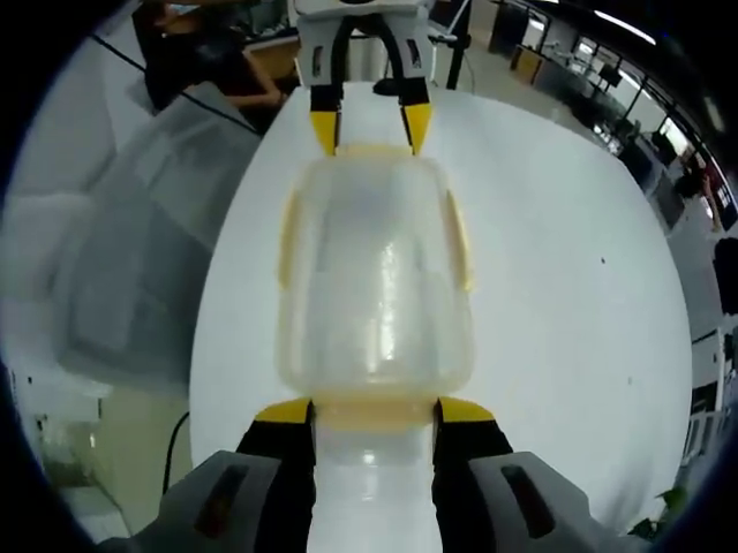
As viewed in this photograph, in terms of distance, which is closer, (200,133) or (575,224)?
(200,133)

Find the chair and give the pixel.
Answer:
(127, 254)

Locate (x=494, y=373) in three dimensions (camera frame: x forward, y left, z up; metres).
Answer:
(0.213, -0.122, -0.091)

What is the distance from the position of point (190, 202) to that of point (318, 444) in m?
0.339

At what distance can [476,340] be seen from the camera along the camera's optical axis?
0.742ft

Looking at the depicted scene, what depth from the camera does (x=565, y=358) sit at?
0.708ft

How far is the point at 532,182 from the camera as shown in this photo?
1.072ft

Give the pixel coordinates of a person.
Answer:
[196, 63]

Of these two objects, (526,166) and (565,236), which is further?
(526,166)

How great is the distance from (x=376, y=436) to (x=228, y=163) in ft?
1.397

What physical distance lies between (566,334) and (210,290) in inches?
17.00

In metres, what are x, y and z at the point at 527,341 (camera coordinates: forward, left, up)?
(0.225, -0.171, -0.064)

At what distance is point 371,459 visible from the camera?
0.594 feet

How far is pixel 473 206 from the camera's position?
29.3cm

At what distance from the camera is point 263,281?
245 millimetres

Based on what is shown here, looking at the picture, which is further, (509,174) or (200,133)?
(509,174)

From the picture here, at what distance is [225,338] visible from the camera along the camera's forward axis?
21.9cm

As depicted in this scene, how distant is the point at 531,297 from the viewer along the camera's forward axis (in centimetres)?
24.5

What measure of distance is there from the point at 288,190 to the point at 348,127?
17.4cm

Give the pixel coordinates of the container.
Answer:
(375, 277)
